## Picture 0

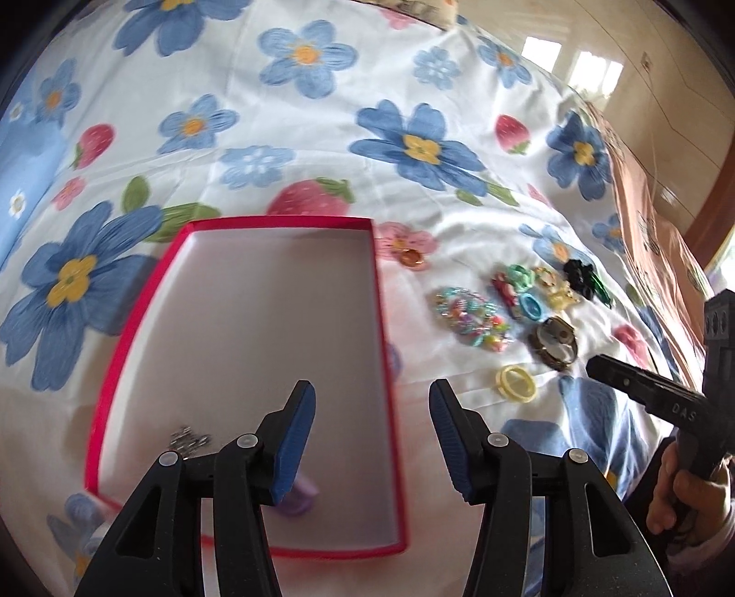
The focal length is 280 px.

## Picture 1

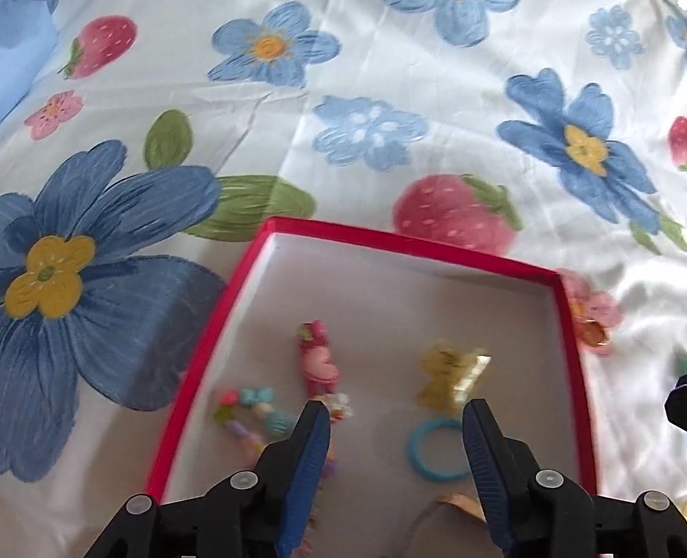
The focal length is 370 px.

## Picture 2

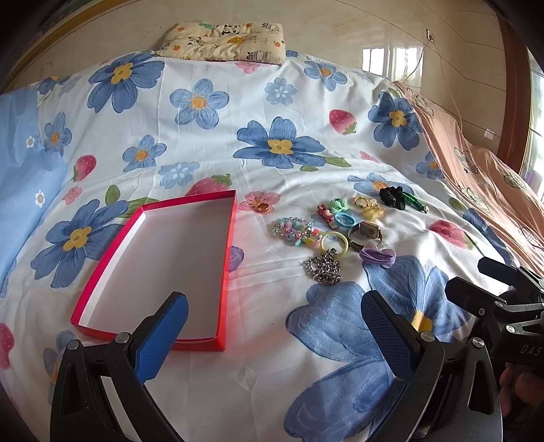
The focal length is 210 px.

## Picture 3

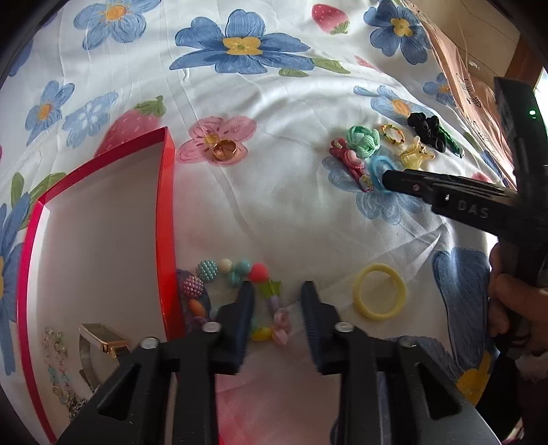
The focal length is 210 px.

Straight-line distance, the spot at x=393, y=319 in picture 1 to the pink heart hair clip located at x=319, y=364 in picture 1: 59 mm.
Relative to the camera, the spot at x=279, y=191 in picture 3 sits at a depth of 161 mm.
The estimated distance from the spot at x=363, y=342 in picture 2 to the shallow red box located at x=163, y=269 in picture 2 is 266 mm.
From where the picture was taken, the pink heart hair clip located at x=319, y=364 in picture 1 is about 197 mm away.
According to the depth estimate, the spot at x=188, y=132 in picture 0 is 329 mm from the camera.
